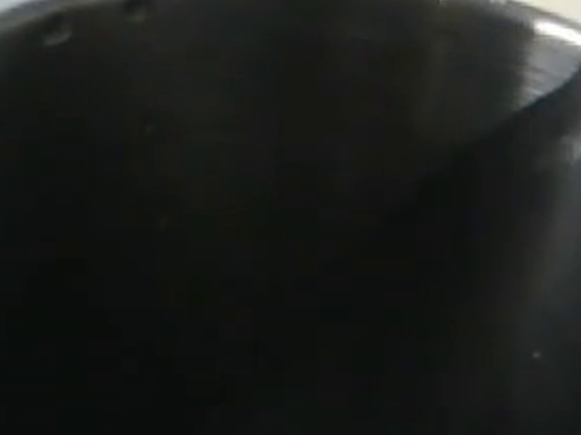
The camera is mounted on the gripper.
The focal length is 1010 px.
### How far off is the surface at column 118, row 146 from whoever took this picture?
4.9 inches.

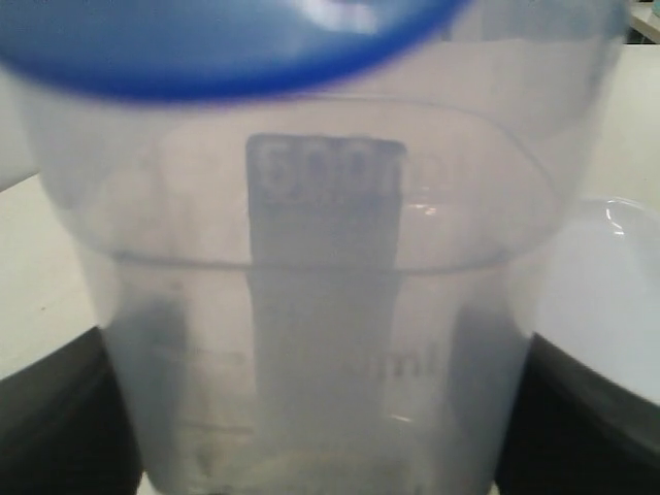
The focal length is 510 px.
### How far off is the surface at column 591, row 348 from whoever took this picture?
8.2 inches.

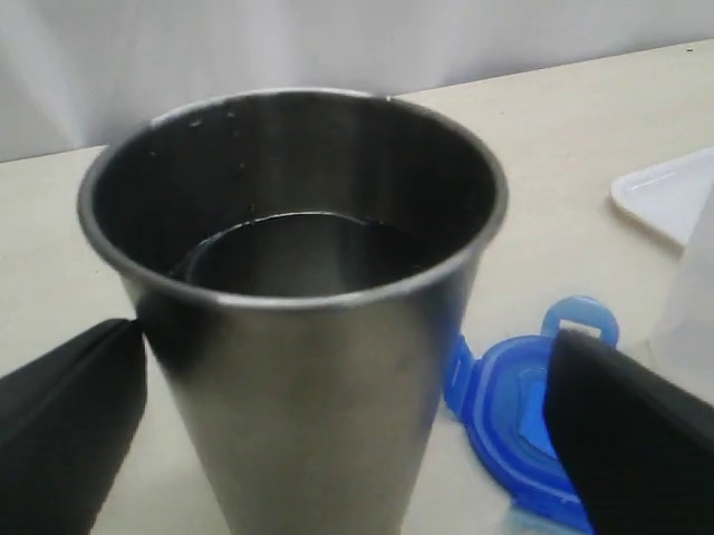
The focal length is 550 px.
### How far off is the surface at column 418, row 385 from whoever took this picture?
4.6 inches.

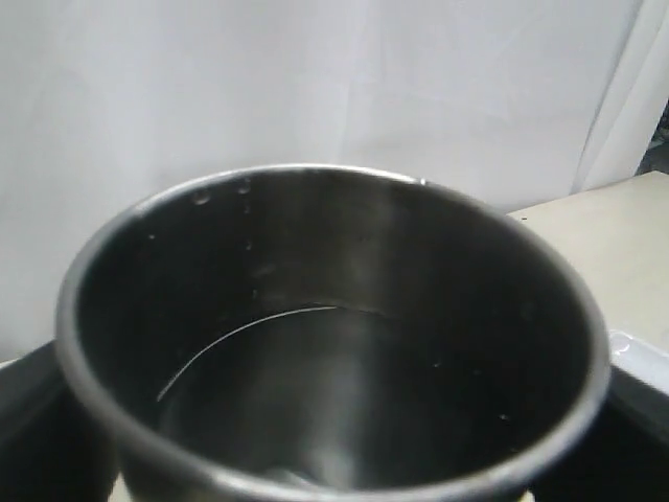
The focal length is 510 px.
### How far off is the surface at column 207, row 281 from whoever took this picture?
4.9 inches.

